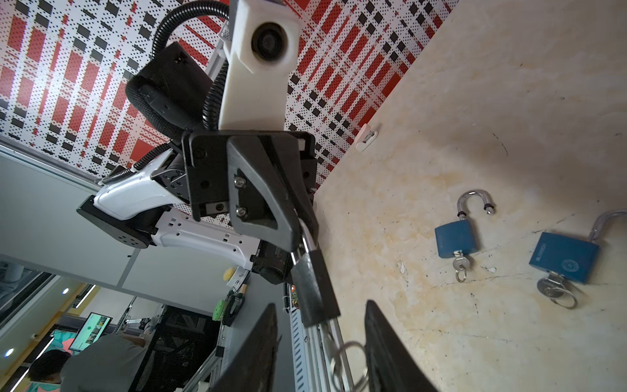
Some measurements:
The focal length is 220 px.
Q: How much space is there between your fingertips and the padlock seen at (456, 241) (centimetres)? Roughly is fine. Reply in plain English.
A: The straight-line distance between the gripper tips and the padlock seen at (456, 241) is 26 centimetres.
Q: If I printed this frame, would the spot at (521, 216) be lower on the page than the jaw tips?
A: No.
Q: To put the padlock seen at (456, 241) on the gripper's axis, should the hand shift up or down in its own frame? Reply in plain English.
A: In the gripper's own frame, pointing straight at the padlock seen at (456, 241) requires the gripper to move down.
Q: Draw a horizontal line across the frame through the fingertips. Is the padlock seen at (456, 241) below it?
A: No.
